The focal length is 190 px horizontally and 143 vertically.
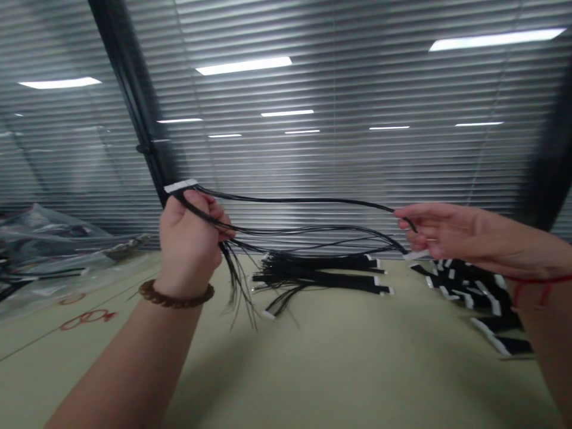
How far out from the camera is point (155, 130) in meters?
0.589

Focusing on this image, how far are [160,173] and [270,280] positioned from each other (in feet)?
1.728

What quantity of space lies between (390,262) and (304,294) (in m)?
0.277

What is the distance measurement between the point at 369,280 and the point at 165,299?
402 millimetres

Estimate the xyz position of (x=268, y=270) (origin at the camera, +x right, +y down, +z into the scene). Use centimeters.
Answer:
(-4.4, 20.2, 51.8)

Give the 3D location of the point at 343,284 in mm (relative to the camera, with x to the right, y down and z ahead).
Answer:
(133, 217, 420)

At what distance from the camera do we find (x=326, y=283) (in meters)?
0.434

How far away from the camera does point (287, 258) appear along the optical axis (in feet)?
1.929

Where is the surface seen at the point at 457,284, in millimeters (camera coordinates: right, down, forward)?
(369, 201, 360)

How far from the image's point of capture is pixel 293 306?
1.207 feet

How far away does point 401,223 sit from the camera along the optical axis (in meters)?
0.202

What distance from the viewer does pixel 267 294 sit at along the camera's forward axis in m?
0.418

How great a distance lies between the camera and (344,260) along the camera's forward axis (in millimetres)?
529

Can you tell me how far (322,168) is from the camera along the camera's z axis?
0.573 m

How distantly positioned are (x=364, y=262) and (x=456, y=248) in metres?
0.395

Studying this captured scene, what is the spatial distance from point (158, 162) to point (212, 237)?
0.563m

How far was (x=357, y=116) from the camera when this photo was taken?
1.518ft
